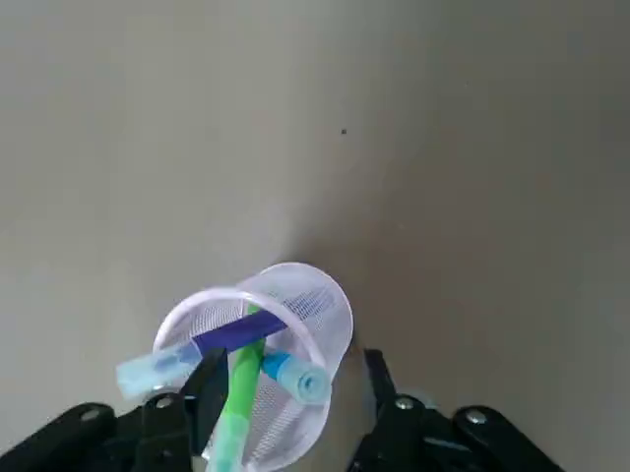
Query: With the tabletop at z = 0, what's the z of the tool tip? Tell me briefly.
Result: The drop is 10.7 centimetres.
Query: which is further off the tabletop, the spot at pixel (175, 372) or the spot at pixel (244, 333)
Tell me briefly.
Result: The spot at pixel (175, 372) is higher.
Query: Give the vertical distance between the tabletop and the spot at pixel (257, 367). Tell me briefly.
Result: Its height is 7.0 centimetres.
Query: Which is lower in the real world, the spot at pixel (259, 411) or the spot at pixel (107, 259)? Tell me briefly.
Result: The spot at pixel (107, 259) is lower.
